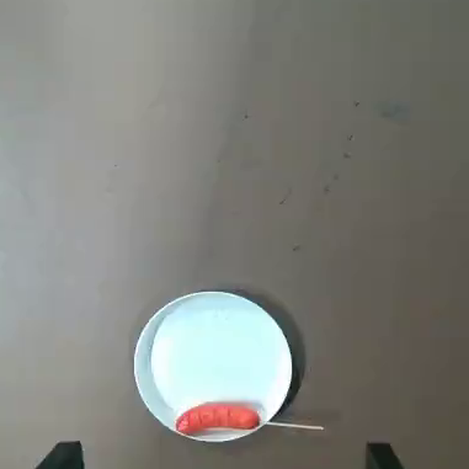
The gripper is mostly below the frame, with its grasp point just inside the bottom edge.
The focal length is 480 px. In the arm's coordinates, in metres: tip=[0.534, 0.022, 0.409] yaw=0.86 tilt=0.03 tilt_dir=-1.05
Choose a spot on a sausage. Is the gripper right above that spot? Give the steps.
Sausage: pixel (234, 416)
Where the gripper would land: (251, 276)
Offset right in the image: about -0.022 m
Offset up in the image: about -0.161 m
Image right, in the arm's axes = (cos(yaw), sin(yaw)) = (cos(0.86), sin(0.86)) = (0.652, 0.758)
Image up, in the arm's axes = (-sin(yaw), cos(yaw)) = (-0.758, 0.652)
Move = offset right * image right + offset up * image up = -0.022 * (0.652, 0.758) + (-0.161) * (-0.758, 0.652) = (0.108, -0.122) m
New position = tip + move = (0.534, 0.022) + (0.108, -0.122) = (0.642, -0.100) m
Length of the move = sqrt(0.108^2 + (-0.122)^2) = 0.163 m
Lined up (within 0.02 m)? 0.163 >= 0.02, so no
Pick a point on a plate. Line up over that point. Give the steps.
Plate: pixel (209, 346)
Where the gripper would land: (251, 276)
Offset right in the image: about -0.051 m
Offset up in the image: about -0.083 m
Image right, in the arm's axes = (cos(yaw), sin(yaw)) = (cos(0.86), sin(0.86)) = (0.652, 0.758)
Image up, in the arm's axes = (-sin(yaw), cos(yaw)) = (-0.758, 0.652)
Move = offset right * image right + offset up * image up = -0.051 * (0.652, 0.758) + (-0.083) * (-0.758, 0.652) = (0.030, -0.093) m
New position = tip + move = (0.534, 0.022) + (0.030, -0.093) = (0.564, -0.071) m
Length of the move = sqrt(0.030^2 + (-0.093)^2) = 0.098 m
Lined up to begin with (within 0.02 m)? 0.098 >= 0.02, so no
